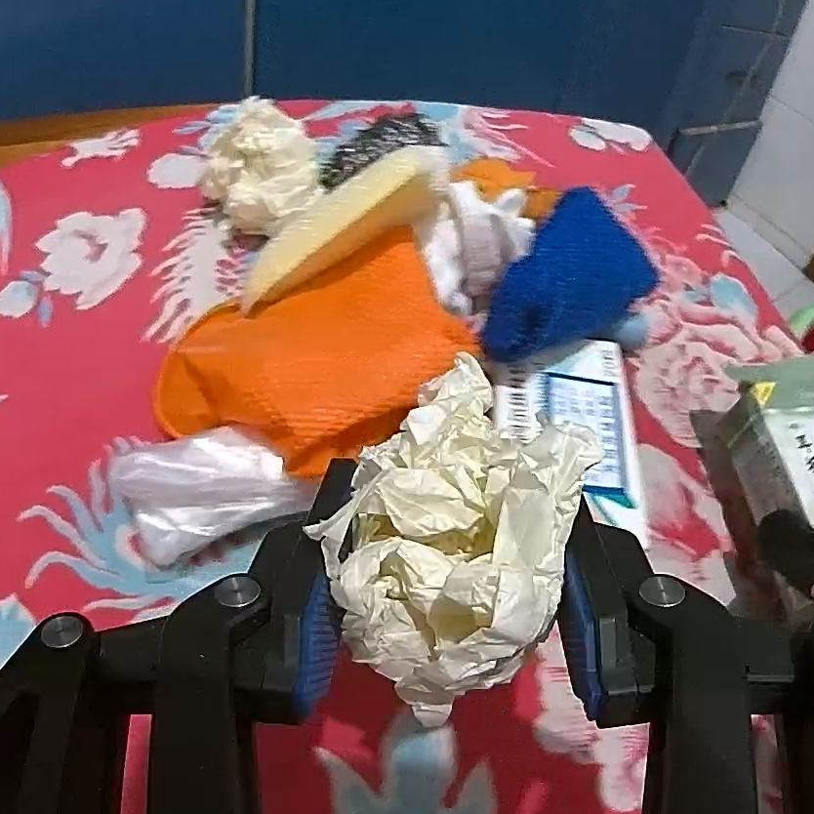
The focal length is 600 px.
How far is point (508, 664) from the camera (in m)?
0.086
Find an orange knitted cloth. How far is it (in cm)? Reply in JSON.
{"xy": [325, 368], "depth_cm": 16.6}
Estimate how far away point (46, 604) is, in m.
0.140
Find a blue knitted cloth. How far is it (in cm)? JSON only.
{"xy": [580, 275], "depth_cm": 19.3}
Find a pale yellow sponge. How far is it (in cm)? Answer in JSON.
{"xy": [401, 187], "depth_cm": 20.0}
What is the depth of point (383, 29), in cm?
60.7
